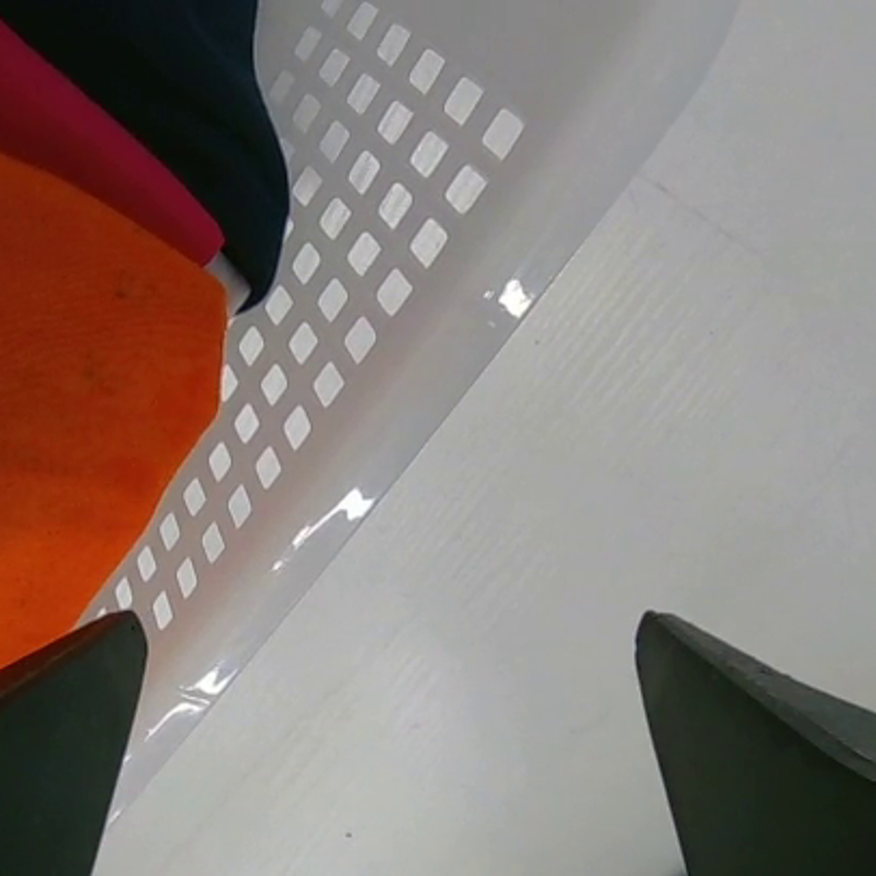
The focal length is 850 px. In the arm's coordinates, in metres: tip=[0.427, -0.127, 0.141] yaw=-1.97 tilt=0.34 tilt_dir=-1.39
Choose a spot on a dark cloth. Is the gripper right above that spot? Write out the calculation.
Dark cloth: at (167, 65)
Where the gripper would land: (268, 326)
Error right in the image ≈ -0.018 m
Error up in the image ≈ 0.075 m
Image right, in the arm's axes = (cos(yaw), sin(yaw)) = (cos(-1.97), sin(-1.97)) = (-0.389, -0.921)
Image up, in the arm's axes = (-sin(yaw), cos(yaw)) = (0.921, -0.389)
Move = error right × image right + error up × image up = -0.018 × (-0.389, -0.921) + 0.075 × (0.921, -0.389) = (0.076, -0.013) m
Goal = tip + move = (0.427, -0.127) + (0.076, -0.013) = (0.503, -0.140) m
Distance to move = √(0.076² + (-0.013)²) = 0.077 m
Lined up (within 0.02 m)? 0.077 ≥ 0.02, so no
